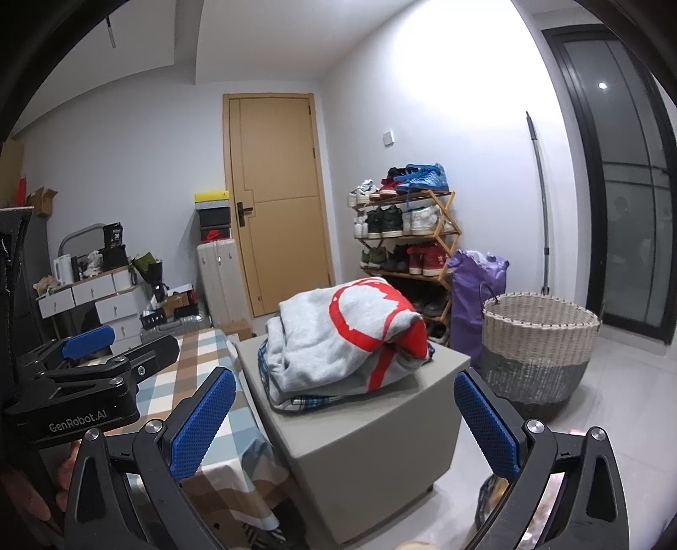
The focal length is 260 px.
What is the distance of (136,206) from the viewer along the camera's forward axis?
1459 mm

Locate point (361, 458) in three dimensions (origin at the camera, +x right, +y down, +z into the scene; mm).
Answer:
(21, 239, 326)

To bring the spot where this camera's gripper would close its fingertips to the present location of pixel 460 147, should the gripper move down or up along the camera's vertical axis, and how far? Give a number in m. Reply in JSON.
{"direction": "up", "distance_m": 0.827}

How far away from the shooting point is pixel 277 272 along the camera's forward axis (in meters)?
2.23

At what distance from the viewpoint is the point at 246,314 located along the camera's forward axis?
1707 millimetres

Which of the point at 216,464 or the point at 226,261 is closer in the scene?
the point at 216,464

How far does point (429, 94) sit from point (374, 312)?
1.54 m

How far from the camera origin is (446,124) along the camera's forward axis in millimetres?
1156

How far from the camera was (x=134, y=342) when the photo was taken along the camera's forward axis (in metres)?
1.28

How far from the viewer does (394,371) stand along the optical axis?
0.35 metres

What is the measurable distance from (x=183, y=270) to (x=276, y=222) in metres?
0.90

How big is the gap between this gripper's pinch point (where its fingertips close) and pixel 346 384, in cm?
23.5

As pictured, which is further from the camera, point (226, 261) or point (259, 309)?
point (259, 309)

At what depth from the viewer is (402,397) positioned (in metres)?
0.36

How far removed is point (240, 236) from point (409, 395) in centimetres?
200.1

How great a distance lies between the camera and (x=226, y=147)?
1775mm

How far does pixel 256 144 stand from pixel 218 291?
52.67 inches

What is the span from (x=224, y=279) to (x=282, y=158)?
4.065ft

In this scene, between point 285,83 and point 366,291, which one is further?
point 285,83

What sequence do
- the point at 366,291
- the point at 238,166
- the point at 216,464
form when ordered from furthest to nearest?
the point at 238,166 → the point at 366,291 → the point at 216,464

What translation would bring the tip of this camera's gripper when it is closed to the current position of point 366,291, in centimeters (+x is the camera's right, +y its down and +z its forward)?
(2.8, -4.1, 26.0)

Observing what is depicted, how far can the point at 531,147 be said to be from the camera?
822 mm

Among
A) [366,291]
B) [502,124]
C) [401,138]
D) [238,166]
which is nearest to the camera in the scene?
[366,291]

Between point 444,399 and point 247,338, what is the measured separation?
1.41 metres

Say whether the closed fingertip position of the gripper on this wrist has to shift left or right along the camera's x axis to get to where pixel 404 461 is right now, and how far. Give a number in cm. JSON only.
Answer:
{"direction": "right", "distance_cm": 10.2}

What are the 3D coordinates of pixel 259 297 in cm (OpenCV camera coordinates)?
(-76.2, 2.4, 217.6)

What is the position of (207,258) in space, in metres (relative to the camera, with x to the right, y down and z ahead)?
(-0.892, -0.232, 1.489)
